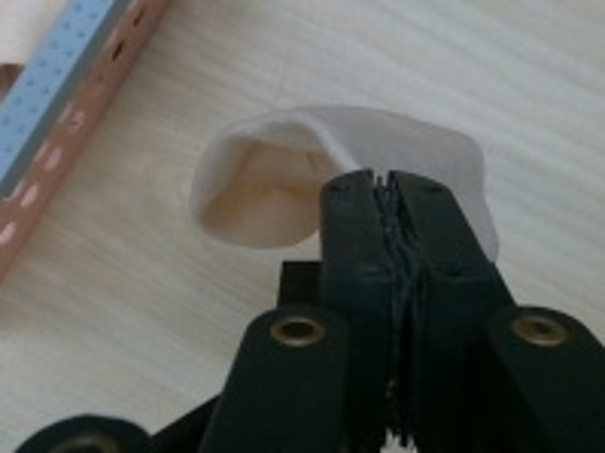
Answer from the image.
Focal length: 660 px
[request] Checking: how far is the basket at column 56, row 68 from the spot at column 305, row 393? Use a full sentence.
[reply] The 3D distance between the basket at column 56, row 68 and the spot at column 305, row 393 comes to 14.0 centimetres.
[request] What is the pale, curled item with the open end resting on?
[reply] A light wood-grain surface
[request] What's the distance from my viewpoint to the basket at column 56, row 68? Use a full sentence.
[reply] The depth of the basket at column 56, row 68 is 17.4 centimetres.
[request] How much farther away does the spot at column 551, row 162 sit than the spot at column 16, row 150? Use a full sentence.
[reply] The spot at column 551, row 162 is more remote from the camera than the spot at column 16, row 150 by 9.0 centimetres.
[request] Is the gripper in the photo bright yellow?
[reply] No, it's black
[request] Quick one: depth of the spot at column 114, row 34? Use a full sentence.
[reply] The distance from the camera to the spot at column 114, row 34 comes out to 22.4 centimetres.
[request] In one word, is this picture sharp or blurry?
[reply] Blurry
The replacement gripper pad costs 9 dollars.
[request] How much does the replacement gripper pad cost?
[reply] The replacement gripper pad costs 9 dollars.
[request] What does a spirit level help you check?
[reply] A spirit level helps you check whether a surface is perfectly horizontal or vertical.
